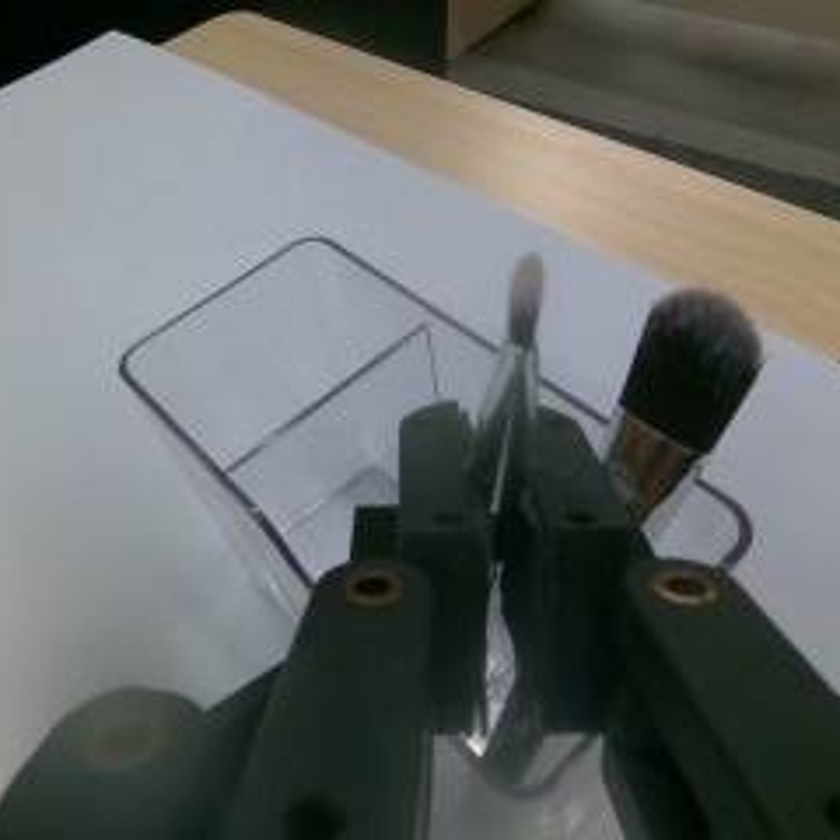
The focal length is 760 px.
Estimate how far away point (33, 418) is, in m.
0.31
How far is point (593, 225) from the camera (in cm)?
37.4
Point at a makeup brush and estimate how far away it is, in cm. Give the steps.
Pixel: (698, 358)
Opposite edges: (627, 383), (721, 430)
Apparent size = √((721 − 627)² + (430 − 383)²) = 105 px
Real size ≈ 1.7 cm
Depth = focal length × real size / apparent size = 760 × 1.7 / 105 = 12.3 cm
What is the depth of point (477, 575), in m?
0.08
